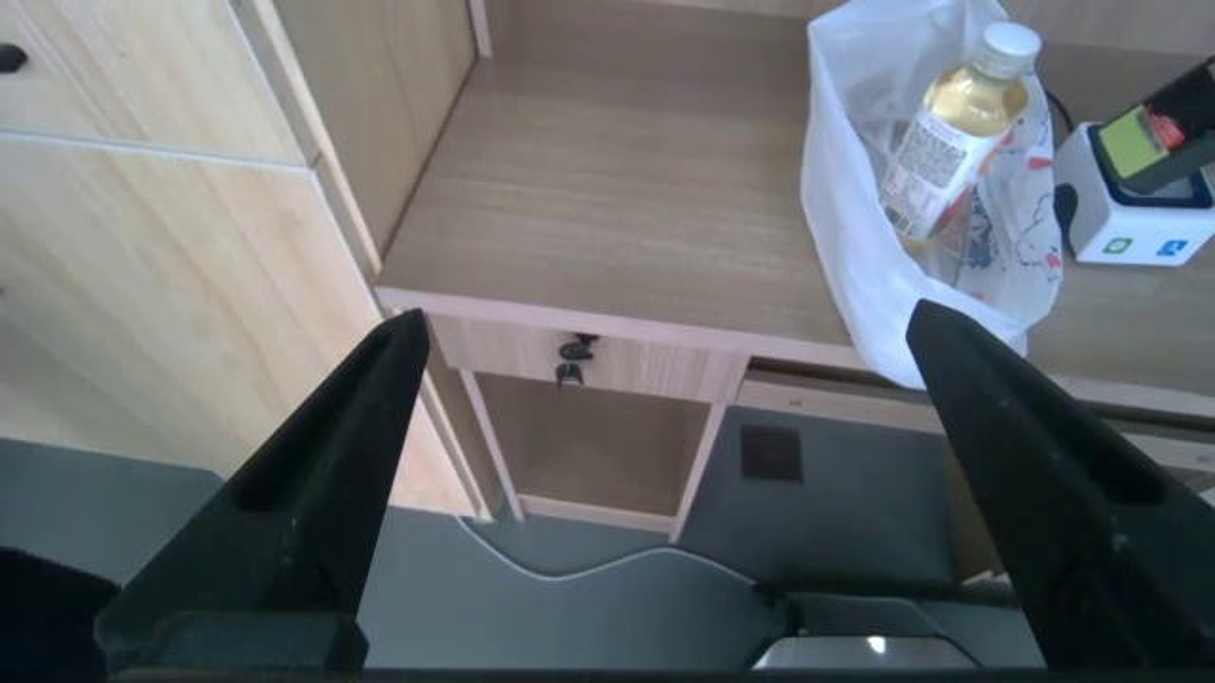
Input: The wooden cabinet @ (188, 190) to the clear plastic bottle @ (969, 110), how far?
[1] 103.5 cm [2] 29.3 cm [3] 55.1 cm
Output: [3]
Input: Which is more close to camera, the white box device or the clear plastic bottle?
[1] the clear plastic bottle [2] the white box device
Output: [1]
